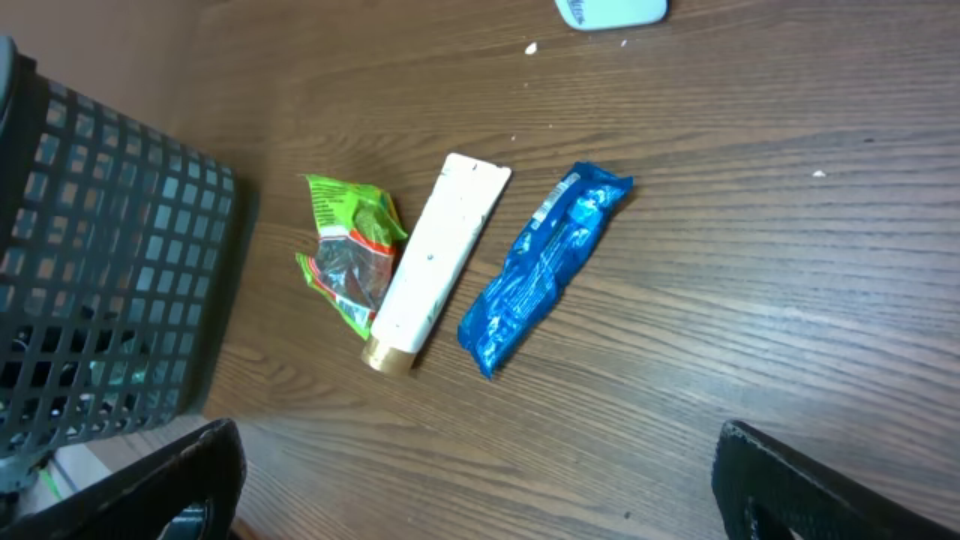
[request] can you tell me if the gold cap at pixel (392, 360) is down or up from the green packet in the picture?
[reply] down
[request] The white tube won't move. To reach it, does the gold cap at pixel (392, 360) go up or down in the image?
[reply] up
